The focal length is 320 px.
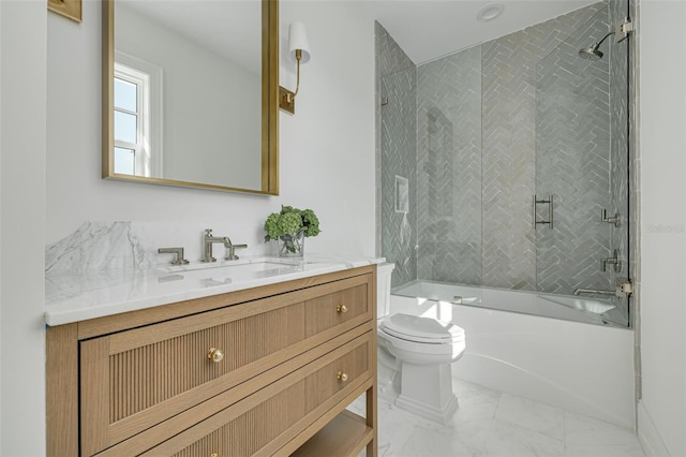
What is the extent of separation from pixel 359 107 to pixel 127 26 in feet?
5.05

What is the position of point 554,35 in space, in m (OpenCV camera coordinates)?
(1.73, -1.58, 2.64)

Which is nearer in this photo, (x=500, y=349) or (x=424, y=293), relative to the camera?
(x=500, y=349)

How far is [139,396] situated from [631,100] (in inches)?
95.8

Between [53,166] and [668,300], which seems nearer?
[53,166]

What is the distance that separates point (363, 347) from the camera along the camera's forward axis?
1317 mm

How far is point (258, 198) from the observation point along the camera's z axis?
1.56 meters

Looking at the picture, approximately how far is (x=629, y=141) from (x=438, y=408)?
5.82 feet

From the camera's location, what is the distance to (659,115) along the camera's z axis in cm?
141

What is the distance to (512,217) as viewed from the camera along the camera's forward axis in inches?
113

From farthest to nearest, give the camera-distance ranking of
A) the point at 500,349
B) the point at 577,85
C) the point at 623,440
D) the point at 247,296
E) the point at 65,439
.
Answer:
the point at 577,85 → the point at 500,349 → the point at 623,440 → the point at 247,296 → the point at 65,439

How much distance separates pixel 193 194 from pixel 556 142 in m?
2.81

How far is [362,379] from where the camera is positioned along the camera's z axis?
131 cm

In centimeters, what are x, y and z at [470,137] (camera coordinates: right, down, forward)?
(117, -83, 296)

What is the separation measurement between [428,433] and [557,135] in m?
2.48

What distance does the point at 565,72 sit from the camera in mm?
2596

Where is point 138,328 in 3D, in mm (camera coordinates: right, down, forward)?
(-401, 197, 633)

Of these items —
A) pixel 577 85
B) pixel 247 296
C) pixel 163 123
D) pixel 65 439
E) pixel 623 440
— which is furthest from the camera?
pixel 577 85

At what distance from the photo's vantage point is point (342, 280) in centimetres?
120

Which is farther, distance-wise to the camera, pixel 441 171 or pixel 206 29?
pixel 441 171

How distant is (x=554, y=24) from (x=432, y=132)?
126 centimetres

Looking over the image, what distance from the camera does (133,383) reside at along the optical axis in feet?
2.06

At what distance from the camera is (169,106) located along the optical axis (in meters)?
1.23
